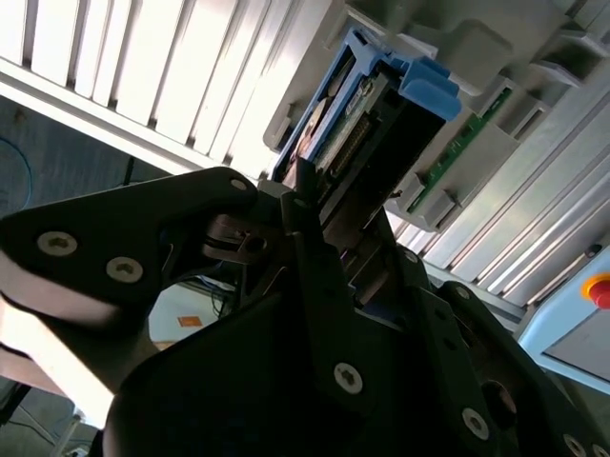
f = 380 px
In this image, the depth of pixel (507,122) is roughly 32.8 cm.
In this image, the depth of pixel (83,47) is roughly 32.9 cm.
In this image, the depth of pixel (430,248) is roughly 42.1 cm.
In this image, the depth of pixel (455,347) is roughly 8.6 cm.
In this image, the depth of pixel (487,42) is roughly 18.1 cm.
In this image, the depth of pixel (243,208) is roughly 10.8 cm.
